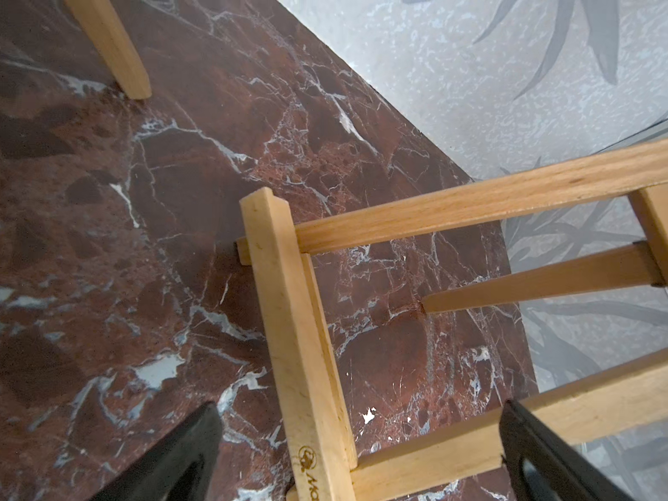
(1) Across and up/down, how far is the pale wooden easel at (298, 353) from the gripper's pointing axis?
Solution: Go 3.3 centimeters to the left and 2.6 centimeters down.
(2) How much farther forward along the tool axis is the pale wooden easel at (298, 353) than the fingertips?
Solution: The pale wooden easel at (298, 353): 5.1 centimeters.
